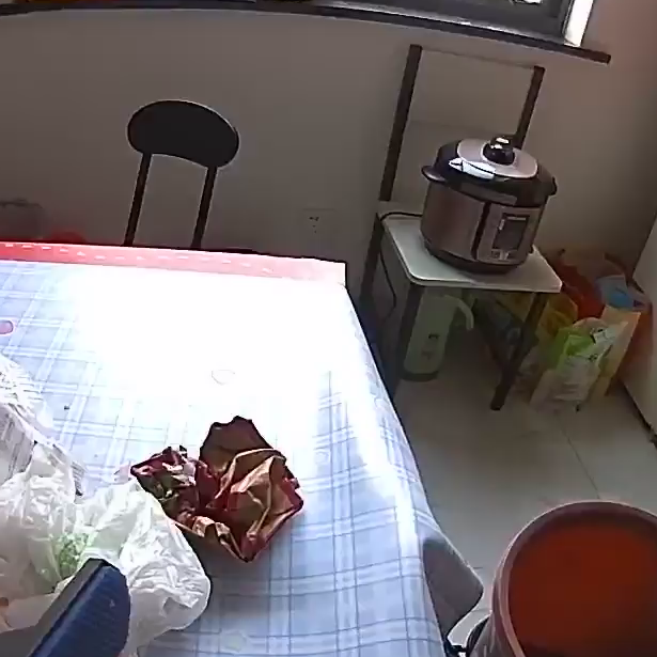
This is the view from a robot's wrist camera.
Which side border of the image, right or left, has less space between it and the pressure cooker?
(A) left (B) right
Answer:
B
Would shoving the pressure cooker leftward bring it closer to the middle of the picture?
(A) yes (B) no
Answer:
A
